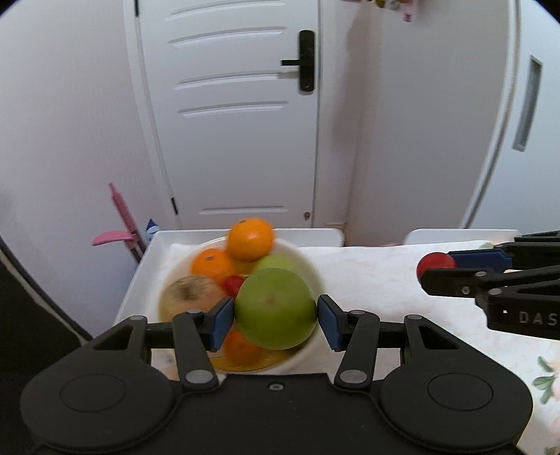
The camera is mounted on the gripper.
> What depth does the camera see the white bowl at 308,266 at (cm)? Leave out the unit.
31.7
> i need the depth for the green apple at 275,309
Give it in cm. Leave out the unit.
13.5
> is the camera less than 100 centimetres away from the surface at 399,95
yes
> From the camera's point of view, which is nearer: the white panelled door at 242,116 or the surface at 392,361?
surface at 392,361
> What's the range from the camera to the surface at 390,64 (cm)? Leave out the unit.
63.7
